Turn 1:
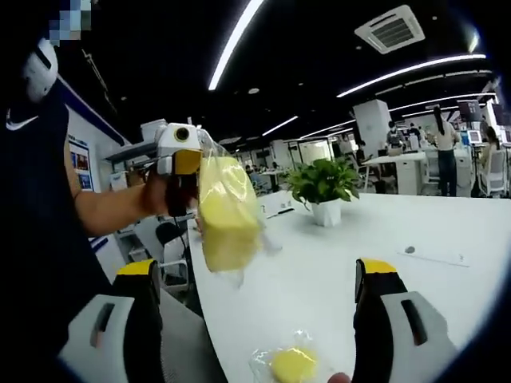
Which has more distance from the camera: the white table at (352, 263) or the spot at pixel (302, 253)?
the spot at pixel (302, 253)
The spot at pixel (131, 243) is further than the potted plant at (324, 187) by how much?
138.2 cm
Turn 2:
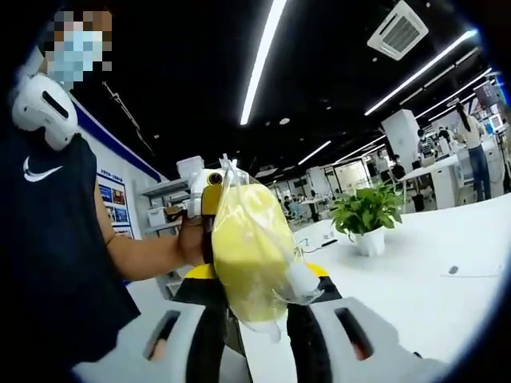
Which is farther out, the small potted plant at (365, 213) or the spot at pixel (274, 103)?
the spot at pixel (274, 103)
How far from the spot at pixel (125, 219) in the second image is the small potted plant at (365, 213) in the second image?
236.6 cm
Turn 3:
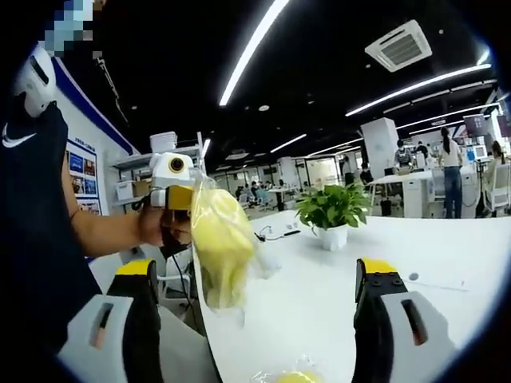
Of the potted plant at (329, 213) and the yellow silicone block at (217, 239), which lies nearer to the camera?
the yellow silicone block
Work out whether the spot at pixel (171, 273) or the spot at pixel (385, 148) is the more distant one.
the spot at pixel (385, 148)
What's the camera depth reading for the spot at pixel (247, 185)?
608.7 cm
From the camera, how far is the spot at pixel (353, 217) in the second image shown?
62.7 cm
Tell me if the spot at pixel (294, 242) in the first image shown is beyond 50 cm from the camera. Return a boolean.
true
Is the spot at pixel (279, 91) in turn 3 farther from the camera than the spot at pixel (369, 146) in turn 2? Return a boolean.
false
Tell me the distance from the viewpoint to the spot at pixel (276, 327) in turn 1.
28.0 cm
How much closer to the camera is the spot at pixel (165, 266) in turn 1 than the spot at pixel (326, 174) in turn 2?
437.4 cm
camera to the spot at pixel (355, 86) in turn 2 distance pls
233.6 cm
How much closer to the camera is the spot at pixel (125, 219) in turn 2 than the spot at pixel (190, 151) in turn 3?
59.8 cm
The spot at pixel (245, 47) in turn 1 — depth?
175.2 cm
